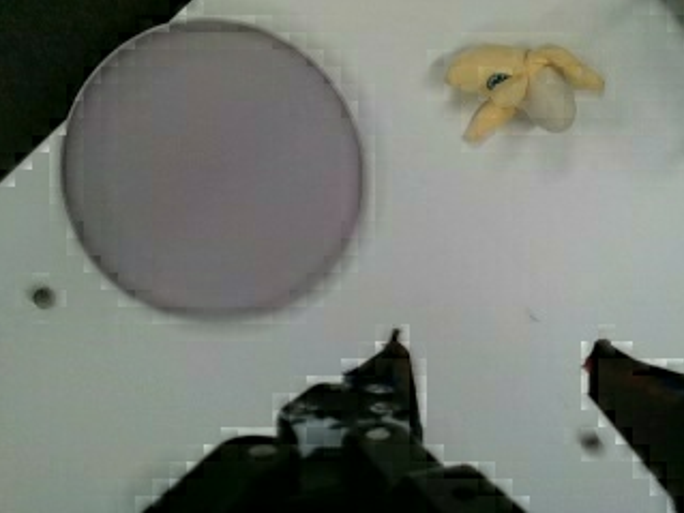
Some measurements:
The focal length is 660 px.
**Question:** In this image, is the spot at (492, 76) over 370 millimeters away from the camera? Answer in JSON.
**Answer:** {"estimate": true}

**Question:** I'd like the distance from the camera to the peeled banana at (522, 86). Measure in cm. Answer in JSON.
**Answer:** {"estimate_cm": 53.4}

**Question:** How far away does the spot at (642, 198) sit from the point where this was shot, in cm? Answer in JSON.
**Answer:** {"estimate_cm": 55.9}

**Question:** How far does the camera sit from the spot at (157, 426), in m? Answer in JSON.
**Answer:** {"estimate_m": 0.565}

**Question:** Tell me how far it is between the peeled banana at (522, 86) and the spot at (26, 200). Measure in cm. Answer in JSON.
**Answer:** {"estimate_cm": 42.4}

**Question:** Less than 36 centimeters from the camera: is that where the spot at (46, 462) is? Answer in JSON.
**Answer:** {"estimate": false}

